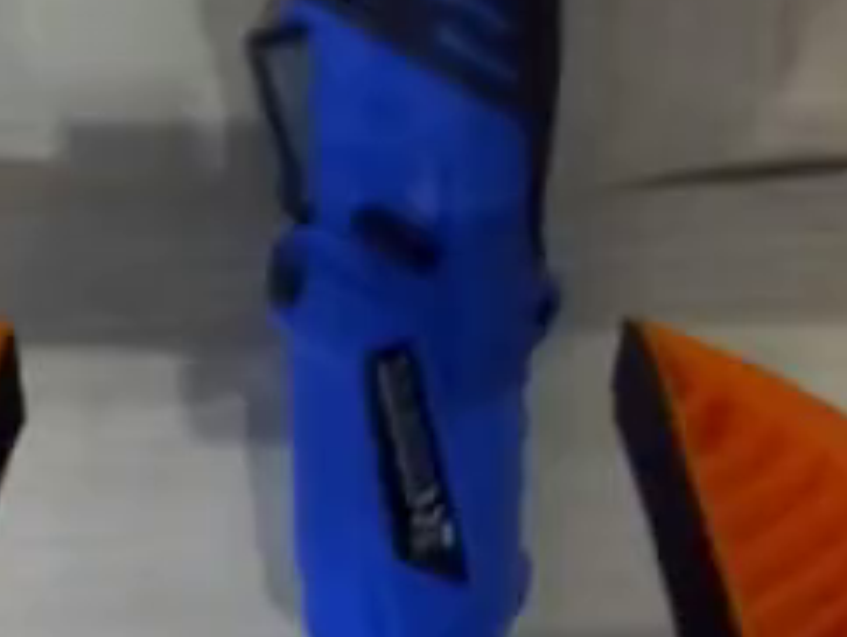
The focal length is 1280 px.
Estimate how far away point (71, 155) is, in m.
0.255
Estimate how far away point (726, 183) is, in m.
0.266
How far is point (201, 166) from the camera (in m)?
0.258
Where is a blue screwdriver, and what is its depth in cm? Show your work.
Pixel: (407, 36)
Edges: (271, 259), (544, 259)
Size in the image = 544 - 271 = 273 px
Physical size ≈ 5.0 cm
Depth = focal length * physical size / size in the image = 1280 * 5.0 / 273 = 23.4 cm
